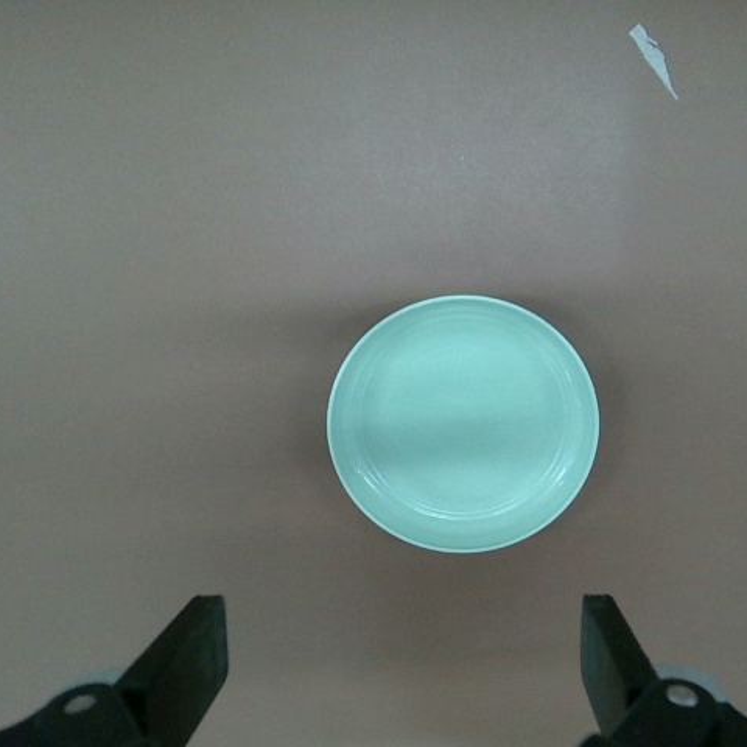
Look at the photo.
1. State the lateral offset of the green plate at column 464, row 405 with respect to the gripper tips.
25 mm right
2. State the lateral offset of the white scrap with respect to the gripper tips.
148 mm right
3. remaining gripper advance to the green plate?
295 mm
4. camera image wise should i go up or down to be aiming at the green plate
Up
